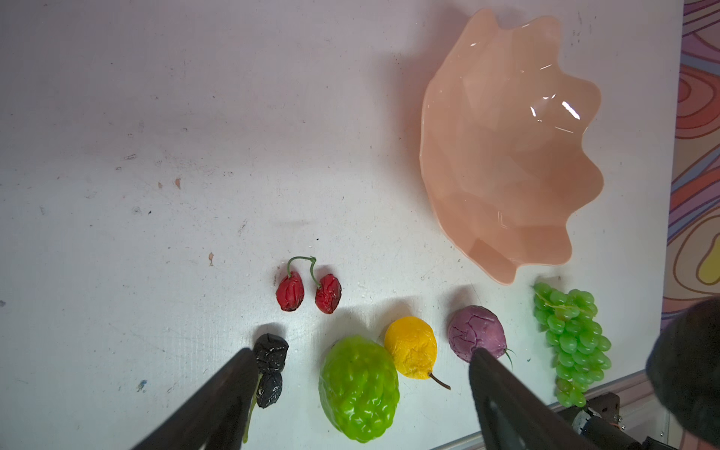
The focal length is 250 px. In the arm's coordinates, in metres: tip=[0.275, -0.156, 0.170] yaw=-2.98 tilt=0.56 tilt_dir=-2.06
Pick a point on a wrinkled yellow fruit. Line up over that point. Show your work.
Wrinkled yellow fruit: pixel (411, 344)
Going straight down, the gripper lands at: (300, 277)
Error right in the image: about 0.101 m
Error up in the image: about -0.064 m
Image right, in the arm's axes = (cos(yaw), sin(yaw)) = (cos(-2.98), sin(-2.98)) = (-0.987, -0.161)
Image up, in the arm's axes = (-sin(yaw), cos(yaw)) = (0.161, -0.987)
Move = error right * image right + error up * image up = 0.101 * (-0.987, -0.161) + (-0.064) * (0.161, -0.987) = (-0.110, 0.047) m
Target = tip + move = (0.275, -0.156) + (-0.110, 0.047) = (0.165, -0.109) m
Distance to move = sqrt((-0.110)^2 + 0.047^2) = 0.120 m
Lined up already (within 0.02 m)? 0.120 >= 0.02, so no
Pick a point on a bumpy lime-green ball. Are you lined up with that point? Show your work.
Bumpy lime-green ball: pixel (358, 375)
Going straight down, the gripper lands at: (300, 277)
Error right in the image: about 0.042 m
Error up in the image: about -0.073 m
Image right, in the arm's axes = (cos(yaw), sin(yaw)) = (cos(-2.98), sin(-2.98)) = (-0.987, -0.161)
Image up, in the arm's axes = (-sin(yaw), cos(yaw)) = (0.161, -0.987)
Move = error right * image right + error up * image up = 0.042 * (-0.987, -0.161) + (-0.073) * (0.161, -0.987) = (-0.053, 0.065) m
Target = tip + move = (0.275, -0.156) + (-0.053, 0.065) = (0.222, -0.091) m
Distance to move = sqrt((-0.053)^2 + 0.065^2) = 0.084 m
Lined up (within 0.02 m)? 0.084 >= 0.02, so no
